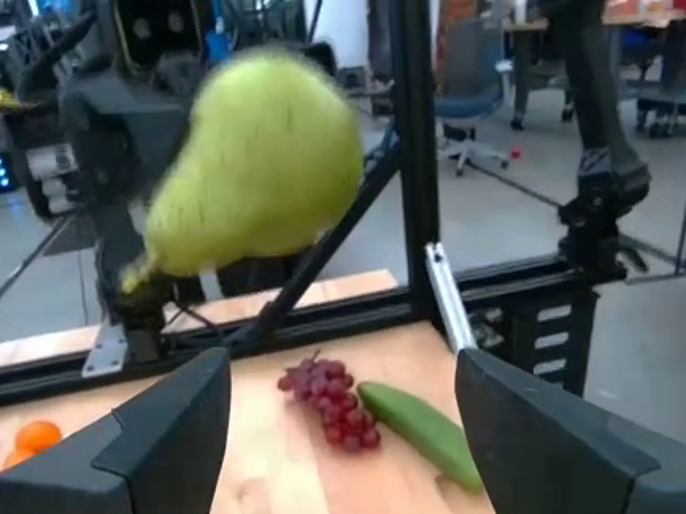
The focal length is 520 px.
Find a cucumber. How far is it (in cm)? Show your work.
Pixel: (421, 432)
Edge pixels: (413, 445), (440, 412)
Span in the image = √((440 - 413)² + (445 - 412)²) = 43 px
Real span ≈ 3.9 cm
Distance from the camera = focal length × real span / span in the image = 520 × 3.9 / 43 = 47.2 cm
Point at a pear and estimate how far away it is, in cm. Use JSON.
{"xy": [259, 167], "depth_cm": 18.2}
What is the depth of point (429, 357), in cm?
60.6
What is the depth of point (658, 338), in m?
1.904
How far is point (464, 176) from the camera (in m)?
4.381
